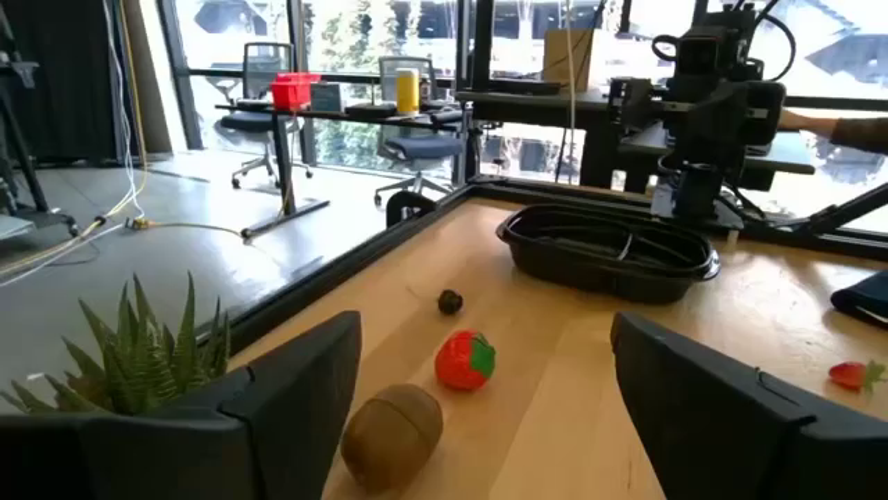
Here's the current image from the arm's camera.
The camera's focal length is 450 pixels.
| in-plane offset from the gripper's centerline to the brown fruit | 0.040 m left / 0.124 m down |
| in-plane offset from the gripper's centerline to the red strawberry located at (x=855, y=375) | 0.322 m right / 0.162 m down |
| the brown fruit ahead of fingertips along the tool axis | 0.111 m |
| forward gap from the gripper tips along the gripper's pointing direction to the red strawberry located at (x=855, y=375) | 0.213 m |
